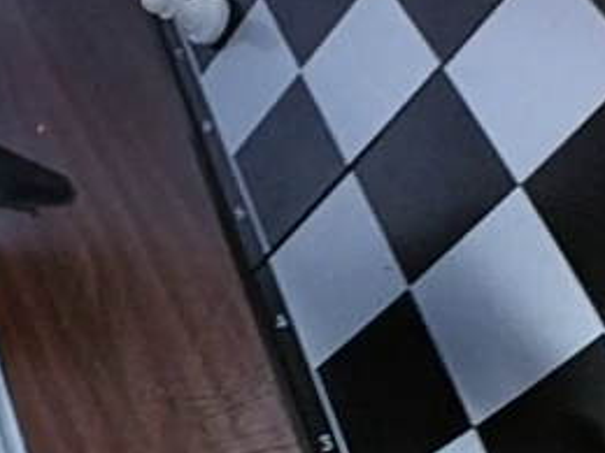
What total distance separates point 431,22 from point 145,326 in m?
0.148

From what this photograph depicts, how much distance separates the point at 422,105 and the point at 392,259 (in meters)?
0.032

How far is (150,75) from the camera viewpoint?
0.927 ft

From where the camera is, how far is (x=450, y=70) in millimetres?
156

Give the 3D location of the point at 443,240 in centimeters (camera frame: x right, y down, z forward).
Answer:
(2.7, 0.3, 15.2)

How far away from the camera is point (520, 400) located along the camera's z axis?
0.439 feet

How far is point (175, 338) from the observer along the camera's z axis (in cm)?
24.5

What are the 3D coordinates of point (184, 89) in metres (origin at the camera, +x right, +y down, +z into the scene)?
(-0.035, -0.041, 0.232)

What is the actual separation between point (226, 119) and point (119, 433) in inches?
4.77

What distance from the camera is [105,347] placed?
27.8 centimetres

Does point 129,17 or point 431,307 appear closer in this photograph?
point 431,307

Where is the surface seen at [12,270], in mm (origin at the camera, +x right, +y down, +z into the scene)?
(-137, 22, 359)

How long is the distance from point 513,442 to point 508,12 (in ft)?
0.261

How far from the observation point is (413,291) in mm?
156

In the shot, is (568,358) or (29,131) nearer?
(568,358)

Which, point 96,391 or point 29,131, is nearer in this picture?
point 96,391

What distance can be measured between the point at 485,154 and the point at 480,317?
0.100 ft

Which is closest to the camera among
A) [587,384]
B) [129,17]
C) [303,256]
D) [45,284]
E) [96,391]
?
[587,384]

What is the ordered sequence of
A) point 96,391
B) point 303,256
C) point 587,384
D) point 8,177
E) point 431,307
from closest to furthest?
1. point 8,177
2. point 587,384
3. point 431,307
4. point 303,256
5. point 96,391

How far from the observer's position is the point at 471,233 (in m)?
0.147

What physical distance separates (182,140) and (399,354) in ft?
0.426

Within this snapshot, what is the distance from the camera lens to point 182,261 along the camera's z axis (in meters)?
0.248

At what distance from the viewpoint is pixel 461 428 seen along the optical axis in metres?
0.142
